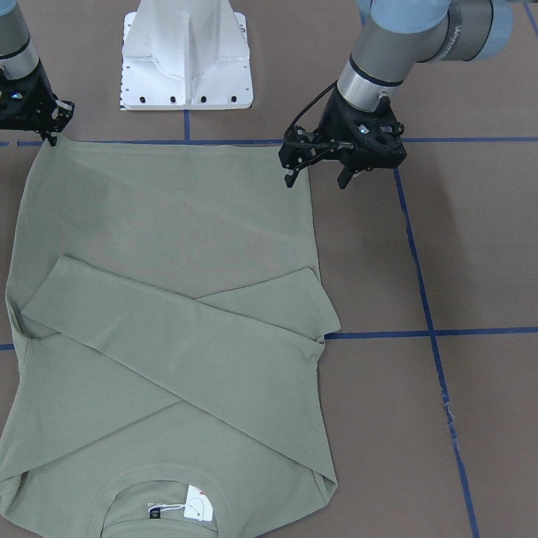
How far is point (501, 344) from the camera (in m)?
0.856
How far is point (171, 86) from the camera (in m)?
1.039
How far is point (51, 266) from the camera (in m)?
0.875
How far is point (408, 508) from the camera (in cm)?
74.4
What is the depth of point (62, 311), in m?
0.843
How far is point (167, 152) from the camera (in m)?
0.979
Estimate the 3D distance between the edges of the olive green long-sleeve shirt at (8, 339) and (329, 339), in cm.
51.0
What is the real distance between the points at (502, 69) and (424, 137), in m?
0.284
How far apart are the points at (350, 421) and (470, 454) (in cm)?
18.5
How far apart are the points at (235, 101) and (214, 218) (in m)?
0.271
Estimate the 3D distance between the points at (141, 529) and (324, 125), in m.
0.603
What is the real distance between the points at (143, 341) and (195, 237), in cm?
20.8
